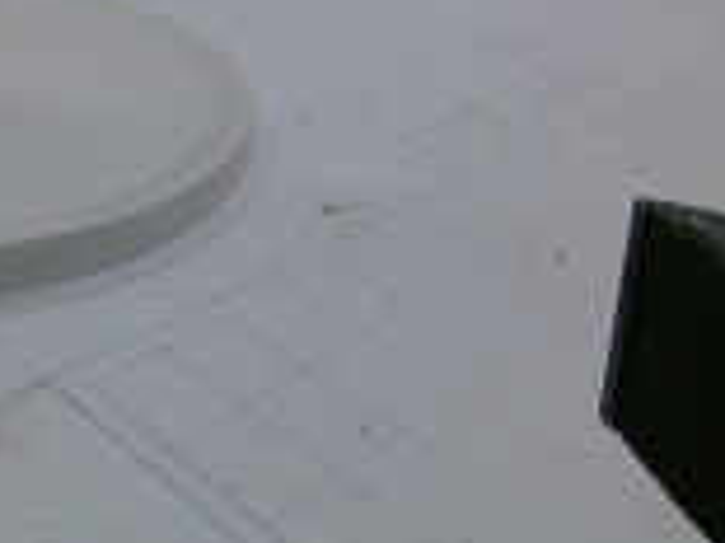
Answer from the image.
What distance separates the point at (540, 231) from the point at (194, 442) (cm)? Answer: 13.2 centimeters
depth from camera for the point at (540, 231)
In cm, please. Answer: 29.2 centimeters
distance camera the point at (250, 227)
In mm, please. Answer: 267 millimeters
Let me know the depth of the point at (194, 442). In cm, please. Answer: 19.5 centimeters
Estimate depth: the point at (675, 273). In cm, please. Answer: 10.2 centimeters
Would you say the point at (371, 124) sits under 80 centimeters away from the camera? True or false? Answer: true
